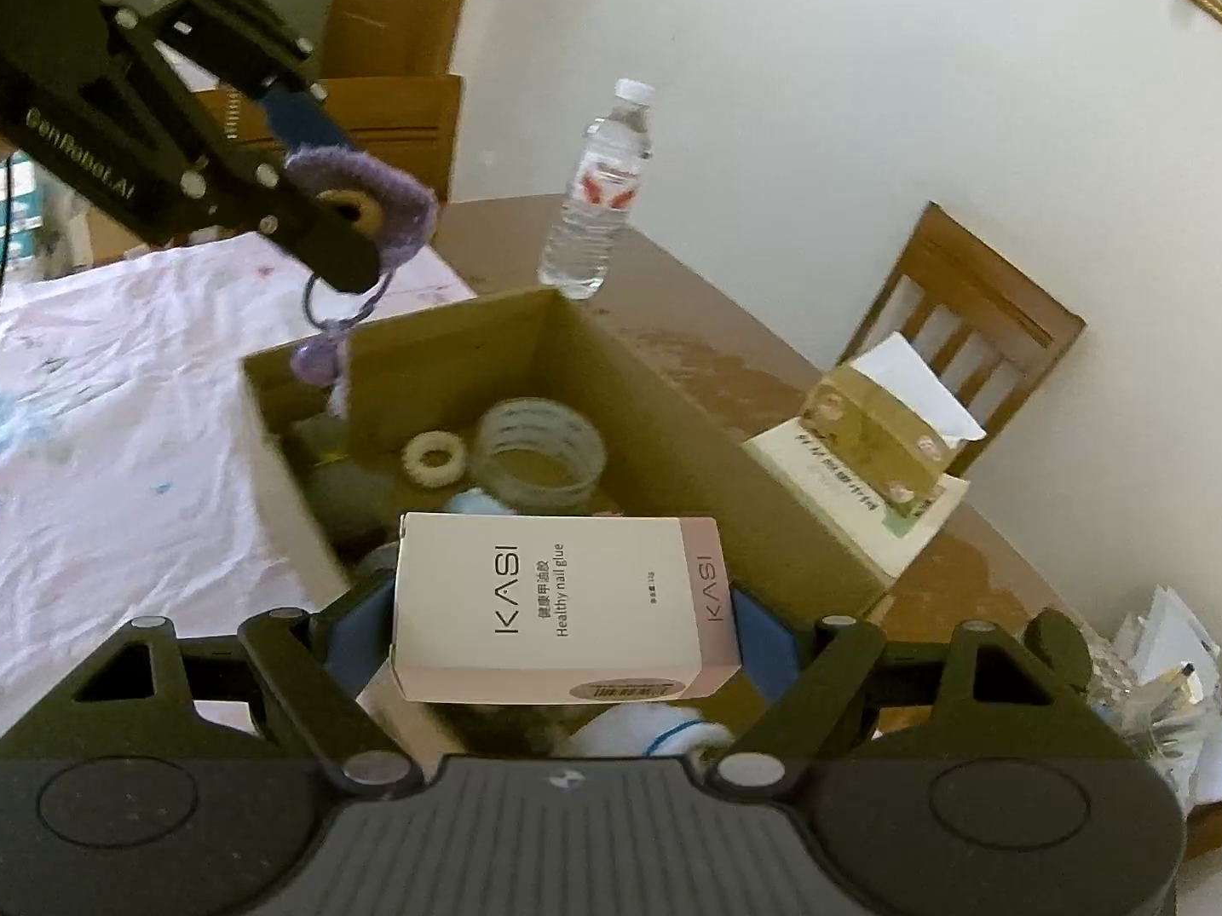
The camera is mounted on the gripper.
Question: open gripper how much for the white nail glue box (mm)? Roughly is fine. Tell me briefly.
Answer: About 39 mm across.

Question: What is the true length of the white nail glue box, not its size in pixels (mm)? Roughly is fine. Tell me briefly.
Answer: 68 mm end to end.

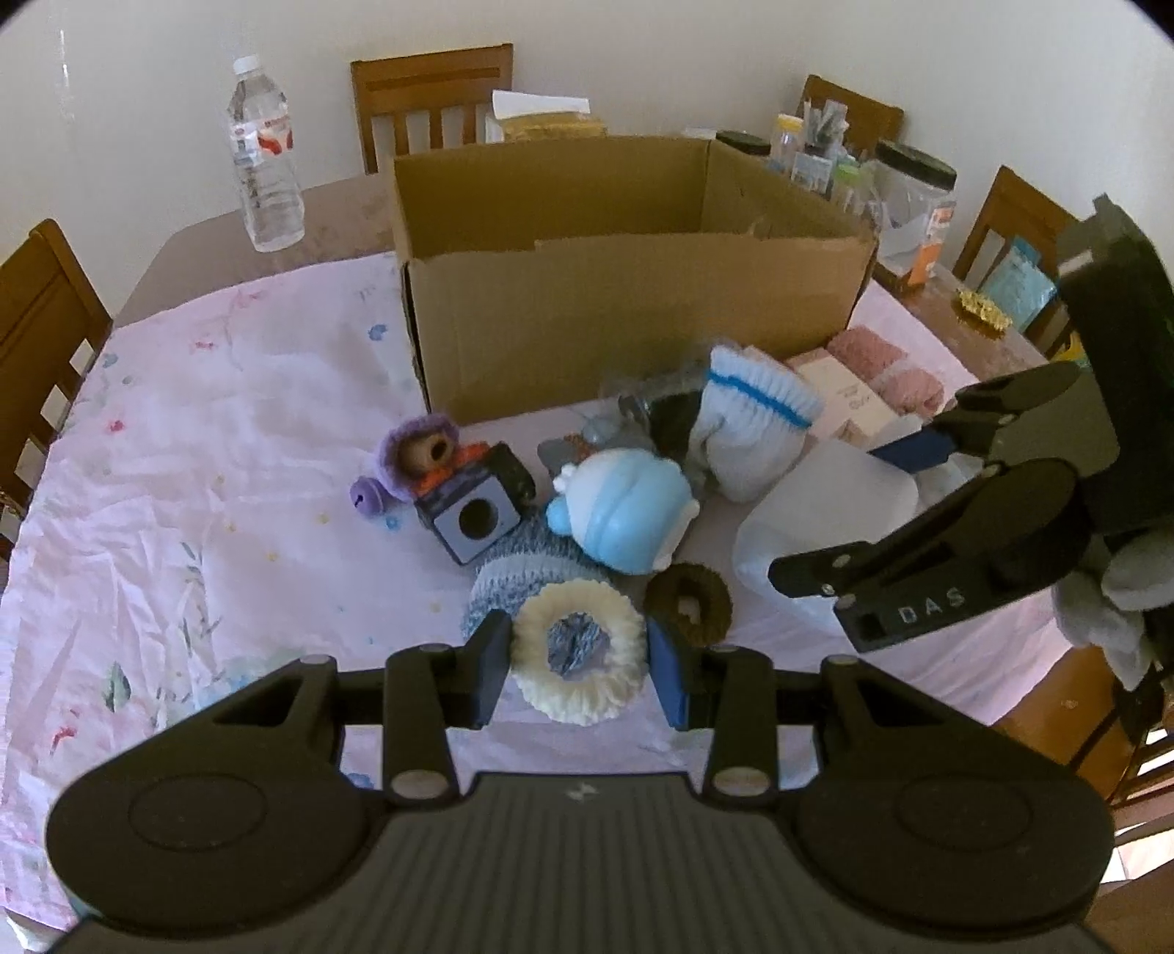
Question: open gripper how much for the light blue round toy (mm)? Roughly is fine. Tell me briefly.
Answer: About 53 mm across.

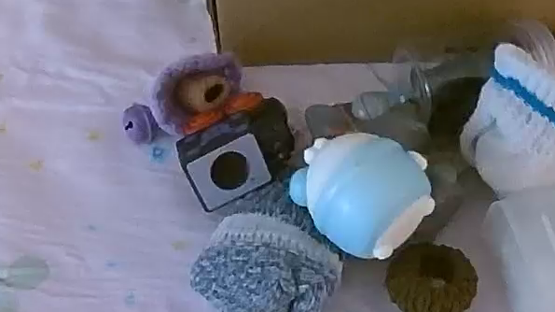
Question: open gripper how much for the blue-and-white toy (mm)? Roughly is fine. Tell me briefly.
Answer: About 53 mm across.

